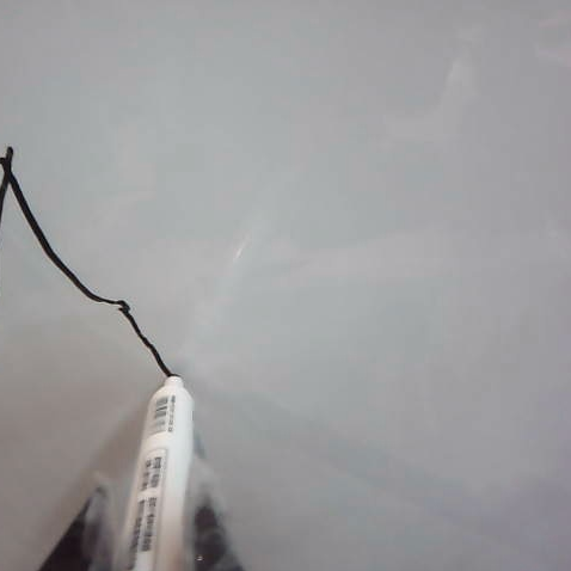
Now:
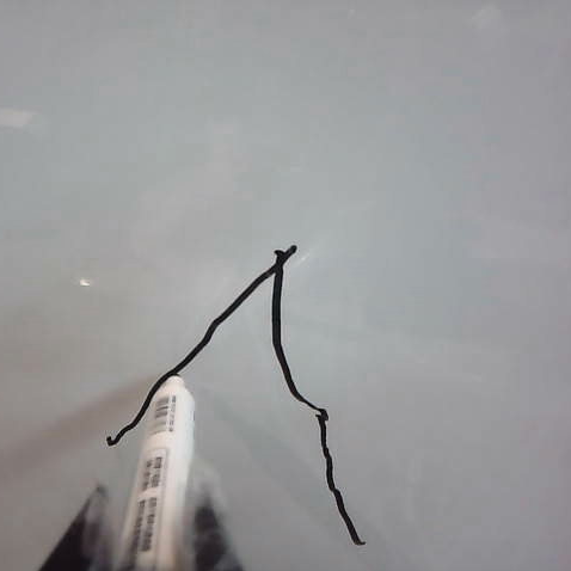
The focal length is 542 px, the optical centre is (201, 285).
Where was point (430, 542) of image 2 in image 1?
[273, 391]
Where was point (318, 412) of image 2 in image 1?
[119, 306]
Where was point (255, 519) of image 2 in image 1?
[124, 437]
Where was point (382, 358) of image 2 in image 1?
[151, 229]
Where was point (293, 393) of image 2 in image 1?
[88, 296]
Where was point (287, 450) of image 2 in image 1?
[115, 357]
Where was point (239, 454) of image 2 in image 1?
[79, 379]
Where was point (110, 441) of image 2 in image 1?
out of view
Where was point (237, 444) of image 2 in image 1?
[72, 371]
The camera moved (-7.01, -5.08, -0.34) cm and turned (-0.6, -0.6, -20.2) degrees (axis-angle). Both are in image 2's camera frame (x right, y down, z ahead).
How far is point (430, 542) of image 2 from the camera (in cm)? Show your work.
Match in image 1: (273, 391)
Lens distortion: small
With the camera's turn undone = (273, 391) rotated by (0.6, 0.6, 20.2) degrees = (238, 405)
Shift in x = 238 - 430 = -192 px
Pixels from centre = 238 - 201 = 37 px
Depth = (focal length * move right - pixels from centre * move ahead) / shift = (542 * (-7.01) - 37 * (-0.34)) / (-192) = (-3799.42 - (-12.58)) / (-192) = -3786.84 / (-192) = 19.7 cm
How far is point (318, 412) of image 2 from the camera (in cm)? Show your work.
Match in image 1: (119, 306)
Lens distortion: small
With the camera's turn undone = (119, 306) rotated by (0.6, 0.6, 20.2) degrees = (123, 272)
Shift in x = 123 - 318 = -195 px
Pixels from centre = 123 - 201 = -78 px
Depth = (focal length * move right - pixels from centre * move ahead) / shift = (542 * (-7.01) - (-78) * (-0.34)) / (-195) = (-3799.42 - 26.52) / (-195) = -3825.94 / (-195) = 19.6 cm
